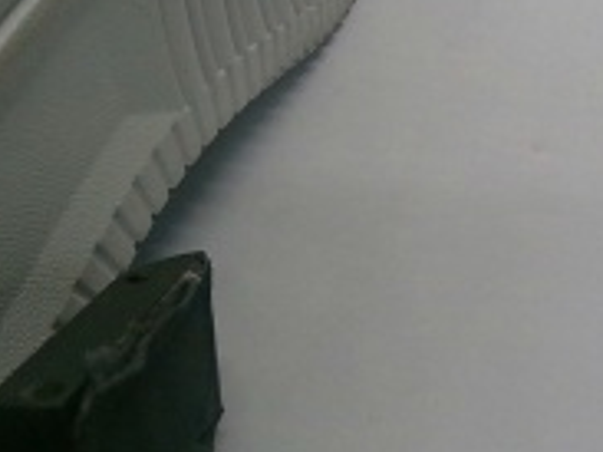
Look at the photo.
Question: Depth to the spot at pixel (34, 338), please. Reply in plain English.
Answer: About 0.094 m.

Question: Depth to the spot at pixel (545, 44), please. Reply in plain English.
Answer: About 0.150 m.

Question: Depth to the spot at pixel (54, 94), please. Reply in plain English.
Answer: About 0.095 m.

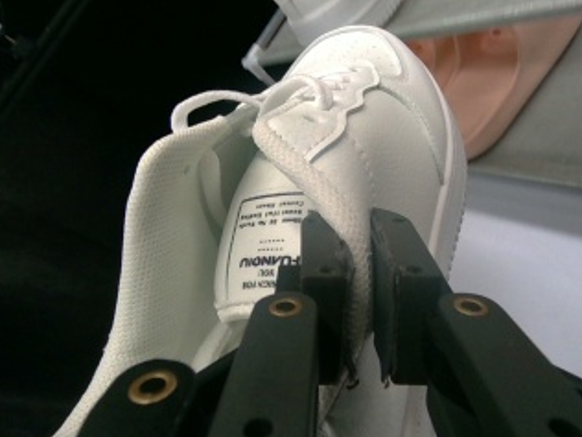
Question: Depth to the spot at pixel (477, 106), please. Reply in plain English.
Answer: About 0.396 m.

Question: Depth to the spot at pixel (207, 82), please. Reply in plain English.
Answer: About 1.312 m.

Question: Depth to the spot at pixel (26, 126), please. Reply in plain English.
Answer: About 1.082 m.

